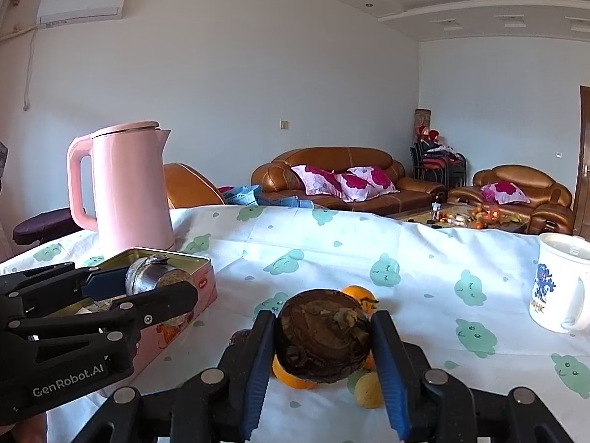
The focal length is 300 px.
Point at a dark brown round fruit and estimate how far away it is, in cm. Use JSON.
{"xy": [322, 342], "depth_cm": 10.6}
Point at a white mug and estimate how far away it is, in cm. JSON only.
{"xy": [564, 298], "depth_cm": 24.5}
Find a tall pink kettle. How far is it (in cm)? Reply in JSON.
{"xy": [127, 176], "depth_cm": 38.6}
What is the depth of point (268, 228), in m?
0.494
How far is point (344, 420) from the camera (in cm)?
18.5
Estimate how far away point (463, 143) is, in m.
3.910
